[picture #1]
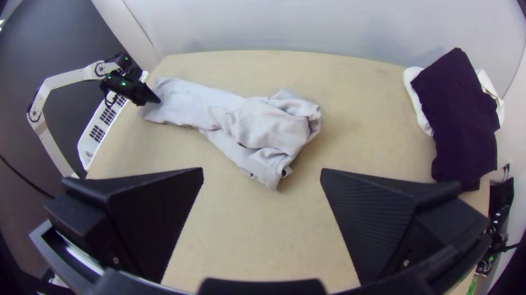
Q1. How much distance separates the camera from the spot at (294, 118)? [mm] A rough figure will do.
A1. roughly 290 mm

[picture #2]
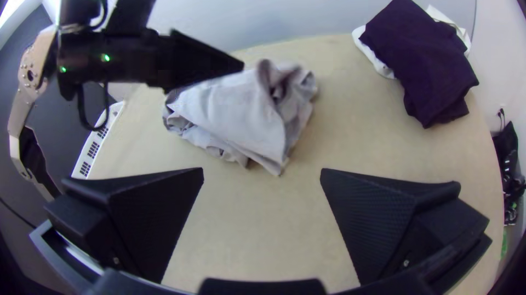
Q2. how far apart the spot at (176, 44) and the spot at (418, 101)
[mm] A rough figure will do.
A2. roughly 299 mm

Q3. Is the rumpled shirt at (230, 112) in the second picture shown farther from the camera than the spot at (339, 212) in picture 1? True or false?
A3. true

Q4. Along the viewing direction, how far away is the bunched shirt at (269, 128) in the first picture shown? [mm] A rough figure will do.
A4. roughly 299 mm

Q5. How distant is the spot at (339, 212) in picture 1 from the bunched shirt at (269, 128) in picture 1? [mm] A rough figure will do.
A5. roughly 222 mm

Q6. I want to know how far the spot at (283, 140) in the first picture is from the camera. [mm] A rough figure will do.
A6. roughly 297 mm

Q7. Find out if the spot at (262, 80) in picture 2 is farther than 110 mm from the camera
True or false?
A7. true

